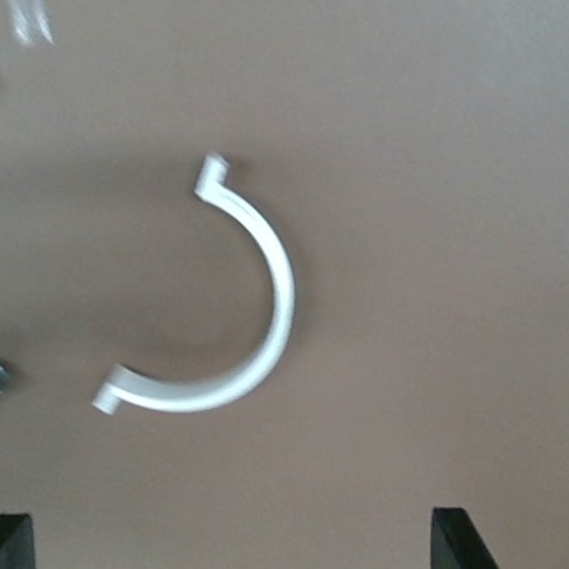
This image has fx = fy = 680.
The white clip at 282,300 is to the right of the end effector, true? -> Yes
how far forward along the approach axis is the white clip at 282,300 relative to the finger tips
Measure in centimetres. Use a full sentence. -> The remaining forward travel before the fingers are even with the white clip at 282,300 is 28.3 cm.
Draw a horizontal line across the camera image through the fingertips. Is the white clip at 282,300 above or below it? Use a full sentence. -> The white clip at 282,300 appears above the fingertips in the camera image.
